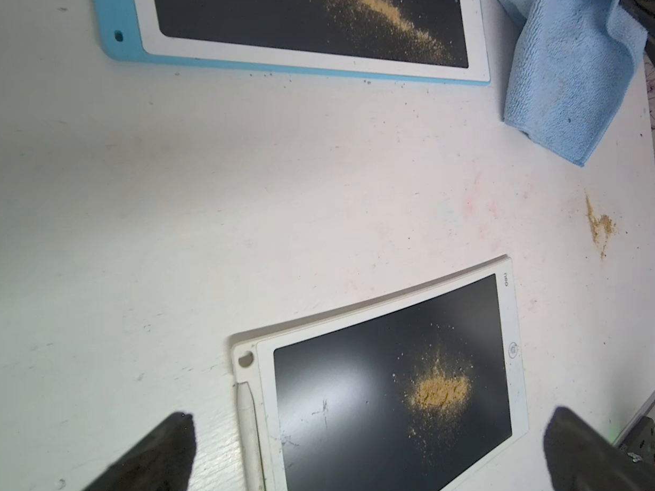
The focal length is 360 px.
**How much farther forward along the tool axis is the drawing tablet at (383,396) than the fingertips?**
Ignoring sideways offset, the drawing tablet at (383,396) is ahead of the fingertips along the approach axis by 10.8 cm.

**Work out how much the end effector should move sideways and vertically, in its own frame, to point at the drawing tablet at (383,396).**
The in-plane displacement from the gripper axis to the drawing tablet at (383,396) amounts to 0.8 cm to the right and 12.2 cm down.

